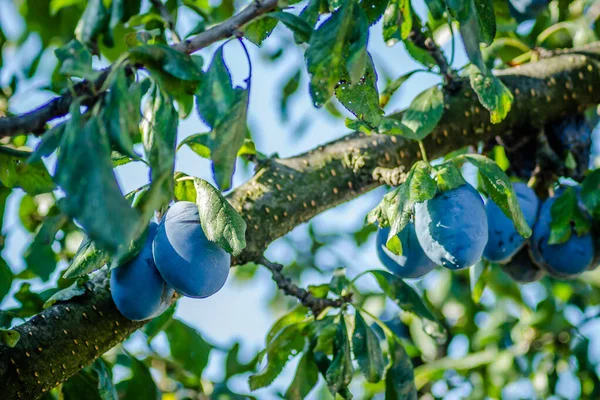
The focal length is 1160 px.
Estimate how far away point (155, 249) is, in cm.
55.7
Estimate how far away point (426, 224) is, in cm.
58.7
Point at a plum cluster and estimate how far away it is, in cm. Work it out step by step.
Location: (486, 237)
Edge pixels: (378, 233), (594, 243)
Size in the image = sqrt((594 - 378)^2 + (243 - 233)^2) = 216 px
True size ≈ 11.8 cm
Distance from the camera = focal length * true size / size in the image = 1160 * 11.8 / 216 = 63.4 cm
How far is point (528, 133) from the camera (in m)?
0.751
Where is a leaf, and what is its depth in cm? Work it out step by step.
Location: (92, 185)
Edge pixels: (72, 105), (116, 251)
Size in the image = sqrt((116 - 72)^2 + (251 - 105)^2) = 152 px
True size ≈ 5.9 cm
Distance from the camera = focal length * true size / size in the image = 1160 * 5.9 / 152 = 45.0 cm
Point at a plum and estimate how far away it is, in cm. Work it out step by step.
Location: (140, 285)
Edge pixels: (137, 320), (151, 222)
Size in the image = sqrt((151 - 137)^2 + (320 - 222)^2) = 99 px
True size ≈ 4.8 cm
Distance from the camera = focal length * true size / size in the image = 1160 * 4.8 / 99 = 56.2 cm
